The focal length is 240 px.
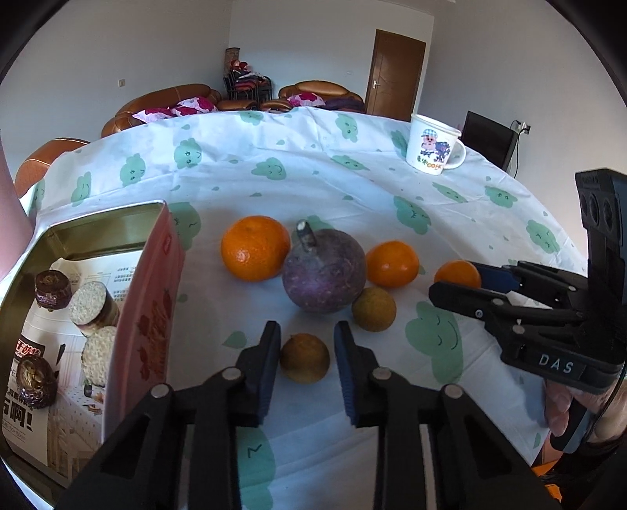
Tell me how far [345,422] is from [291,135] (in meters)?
0.386

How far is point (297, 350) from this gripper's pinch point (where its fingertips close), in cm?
2.4

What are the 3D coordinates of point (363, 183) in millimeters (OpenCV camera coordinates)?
(68, -101, 270)

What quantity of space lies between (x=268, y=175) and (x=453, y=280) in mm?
240

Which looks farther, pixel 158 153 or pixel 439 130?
pixel 439 130

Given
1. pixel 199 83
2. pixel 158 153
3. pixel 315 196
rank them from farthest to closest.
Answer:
pixel 199 83 > pixel 158 153 > pixel 315 196

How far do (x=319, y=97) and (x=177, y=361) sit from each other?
3.789 m

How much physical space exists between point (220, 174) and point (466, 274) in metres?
0.288

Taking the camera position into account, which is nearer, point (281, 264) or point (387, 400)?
point (387, 400)

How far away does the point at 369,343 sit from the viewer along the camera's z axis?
13.6 centimetres

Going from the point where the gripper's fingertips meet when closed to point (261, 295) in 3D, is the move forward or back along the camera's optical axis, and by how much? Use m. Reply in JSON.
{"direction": "forward", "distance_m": 0.024}

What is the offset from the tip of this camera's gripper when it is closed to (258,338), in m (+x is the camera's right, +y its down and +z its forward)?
(-0.028, 0.006, 0.002)

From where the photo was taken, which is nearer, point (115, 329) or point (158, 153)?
point (115, 329)

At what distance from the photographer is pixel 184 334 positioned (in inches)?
5.03

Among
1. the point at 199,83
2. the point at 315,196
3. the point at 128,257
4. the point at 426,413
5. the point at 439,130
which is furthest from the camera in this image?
the point at 199,83

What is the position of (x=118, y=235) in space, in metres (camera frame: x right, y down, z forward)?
(-0.161, -0.028, 0.156)

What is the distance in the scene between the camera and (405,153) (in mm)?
411

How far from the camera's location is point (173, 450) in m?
0.047

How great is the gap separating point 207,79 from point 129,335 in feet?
13.908

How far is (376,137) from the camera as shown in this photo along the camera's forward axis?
1.313 ft

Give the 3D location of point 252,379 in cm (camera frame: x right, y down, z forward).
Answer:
(-1.9, 3.9, 7.6)

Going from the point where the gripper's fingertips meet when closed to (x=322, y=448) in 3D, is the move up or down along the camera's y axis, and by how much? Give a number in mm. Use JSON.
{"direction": "down", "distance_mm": 52}

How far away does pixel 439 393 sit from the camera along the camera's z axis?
6.5 cm

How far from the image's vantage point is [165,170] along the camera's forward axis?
280mm

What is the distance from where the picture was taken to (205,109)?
2254 mm

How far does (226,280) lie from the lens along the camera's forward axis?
0.160 m

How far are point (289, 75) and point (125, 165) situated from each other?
14.144 feet
